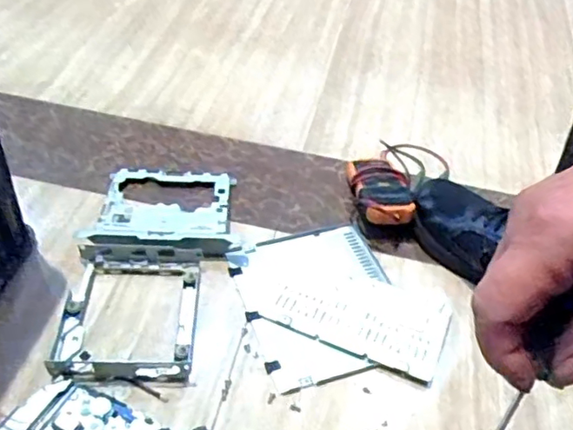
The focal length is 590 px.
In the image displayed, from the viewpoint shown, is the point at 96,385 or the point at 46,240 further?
the point at 46,240

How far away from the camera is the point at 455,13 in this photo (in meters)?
1.187

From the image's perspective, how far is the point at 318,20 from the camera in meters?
1.096

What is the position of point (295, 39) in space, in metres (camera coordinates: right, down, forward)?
(0.015, -0.308, 1.036)

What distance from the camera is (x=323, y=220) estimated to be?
0.702m

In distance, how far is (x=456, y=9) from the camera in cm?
120.7

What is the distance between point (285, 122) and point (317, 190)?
147mm

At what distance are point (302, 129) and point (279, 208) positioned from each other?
0.162 m

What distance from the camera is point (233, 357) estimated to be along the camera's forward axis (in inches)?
22.21

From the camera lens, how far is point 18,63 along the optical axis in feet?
2.969

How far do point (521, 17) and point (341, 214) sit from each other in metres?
0.729

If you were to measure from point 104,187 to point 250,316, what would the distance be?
0.261m

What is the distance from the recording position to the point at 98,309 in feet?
1.961

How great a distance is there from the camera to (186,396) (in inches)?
21.04

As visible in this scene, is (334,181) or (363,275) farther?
(334,181)

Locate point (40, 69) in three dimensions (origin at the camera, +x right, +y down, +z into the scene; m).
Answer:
(-0.374, -0.221, 0.901)

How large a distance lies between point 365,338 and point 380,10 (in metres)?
0.768

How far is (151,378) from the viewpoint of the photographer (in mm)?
541

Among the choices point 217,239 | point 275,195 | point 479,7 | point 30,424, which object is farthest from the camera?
point 479,7

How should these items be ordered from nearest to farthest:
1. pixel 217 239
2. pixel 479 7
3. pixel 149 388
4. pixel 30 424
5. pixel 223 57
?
pixel 30 424 < pixel 149 388 < pixel 217 239 < pixel 223 57 < pixel 479 7

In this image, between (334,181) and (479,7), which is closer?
(334,181)

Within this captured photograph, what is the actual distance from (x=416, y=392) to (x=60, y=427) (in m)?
0.311

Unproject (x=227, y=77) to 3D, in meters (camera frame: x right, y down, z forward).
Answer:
(-0.094, -0.219, 0.943)
